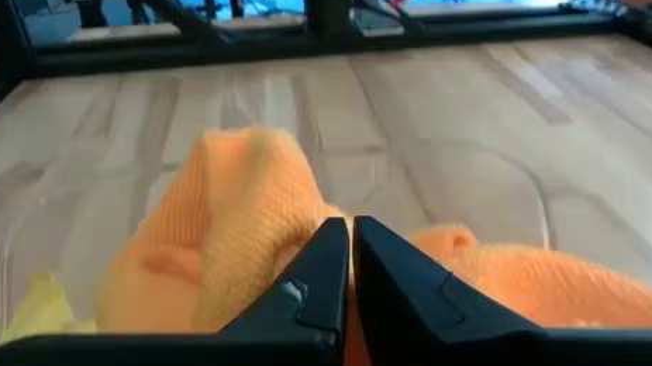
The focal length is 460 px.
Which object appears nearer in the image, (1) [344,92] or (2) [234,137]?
(2) [234,137]

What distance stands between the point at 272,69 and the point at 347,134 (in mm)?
170

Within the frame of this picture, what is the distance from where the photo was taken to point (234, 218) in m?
0.135

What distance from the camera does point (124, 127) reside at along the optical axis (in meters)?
0.410

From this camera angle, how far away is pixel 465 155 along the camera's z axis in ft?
1.168

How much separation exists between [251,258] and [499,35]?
533 mm

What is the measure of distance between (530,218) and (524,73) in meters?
0.246

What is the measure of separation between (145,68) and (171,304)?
1.457 feet

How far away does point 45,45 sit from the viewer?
1.742 feet

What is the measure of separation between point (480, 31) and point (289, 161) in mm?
493

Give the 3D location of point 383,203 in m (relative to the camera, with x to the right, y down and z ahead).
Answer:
(0.038, 0.013, 0.311)

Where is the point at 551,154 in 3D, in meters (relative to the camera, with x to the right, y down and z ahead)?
(0.173, -0.022, 0.355)

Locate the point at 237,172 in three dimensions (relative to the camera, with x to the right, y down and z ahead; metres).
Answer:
(-0.028, -0.003, 0.146)

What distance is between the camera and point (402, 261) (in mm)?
81

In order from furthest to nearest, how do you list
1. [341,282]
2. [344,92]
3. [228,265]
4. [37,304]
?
1. [344,92]
2. [37,304]
3. [228,265]
4. [341,282]

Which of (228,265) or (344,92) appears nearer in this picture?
(228,265)

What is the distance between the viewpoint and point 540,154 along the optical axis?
355 millimetres

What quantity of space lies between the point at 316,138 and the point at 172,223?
239 mm

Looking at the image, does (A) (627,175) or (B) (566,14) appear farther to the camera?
(B) (566,14)

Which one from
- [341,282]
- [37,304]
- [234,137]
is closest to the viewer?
[341,282]

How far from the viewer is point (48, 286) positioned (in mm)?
246

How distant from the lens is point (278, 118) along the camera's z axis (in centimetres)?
41.5

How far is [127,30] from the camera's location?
2.090ft
